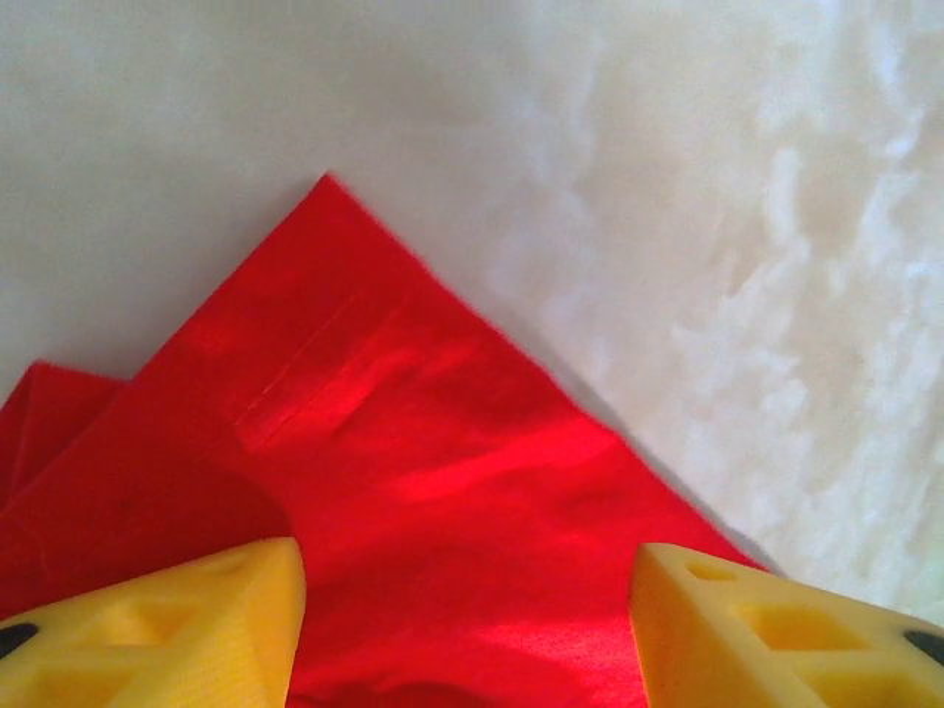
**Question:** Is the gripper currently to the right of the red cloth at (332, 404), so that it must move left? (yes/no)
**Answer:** yes

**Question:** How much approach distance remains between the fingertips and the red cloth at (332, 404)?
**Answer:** about 0.5in

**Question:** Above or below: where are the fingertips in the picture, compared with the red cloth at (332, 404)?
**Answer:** below

